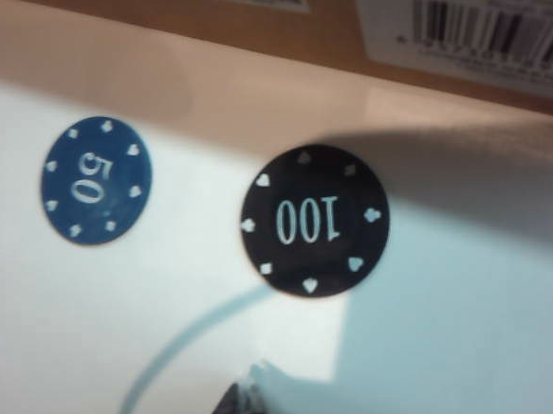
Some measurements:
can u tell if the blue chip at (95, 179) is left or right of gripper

Left

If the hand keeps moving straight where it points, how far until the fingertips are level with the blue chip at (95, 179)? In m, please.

About 0.054 meters

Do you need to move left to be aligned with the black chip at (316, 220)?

No

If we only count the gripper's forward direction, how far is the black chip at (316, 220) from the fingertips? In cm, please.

About 3.1 centimeters

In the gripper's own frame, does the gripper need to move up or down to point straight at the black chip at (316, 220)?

Up

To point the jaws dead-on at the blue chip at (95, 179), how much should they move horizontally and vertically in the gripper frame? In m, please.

0.049 meters left; 0.023 meters up

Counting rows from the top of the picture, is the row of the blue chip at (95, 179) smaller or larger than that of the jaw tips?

Smaller

